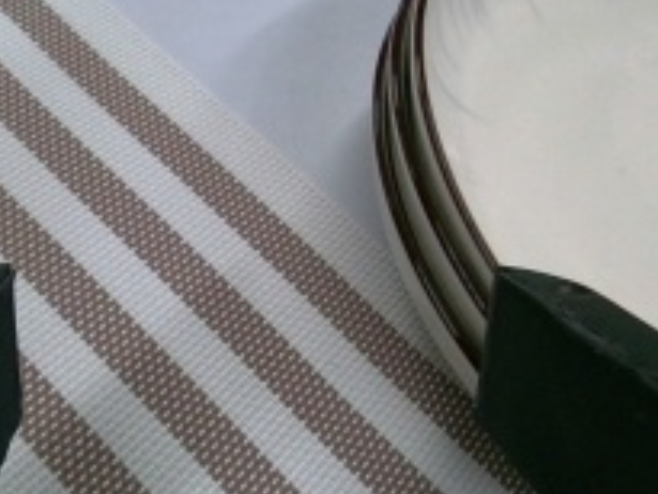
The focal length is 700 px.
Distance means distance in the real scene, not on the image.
| line length the point at (123, 447) to the point at (59, 17) | 11.5 cm |
| the point at (213, 65) depth from viewpoint | 18.8 cm |
| distance the point at (316, 197) to the point at (30, 482) | 9.5 cm |
| the point at (300, 107) distance from the point at (213, 65) | 2.6 cm |
| sensor-to-point at (300, 107) distance | 19.1 cm |
| estimated depth of the point at (59, 17) | 17.7 cm |
| closer: the point at (329, 14) or the point at (30, 482) | the point at (30, 482) |
| distance camera to the point at (316, 197) | 17.8 cm |
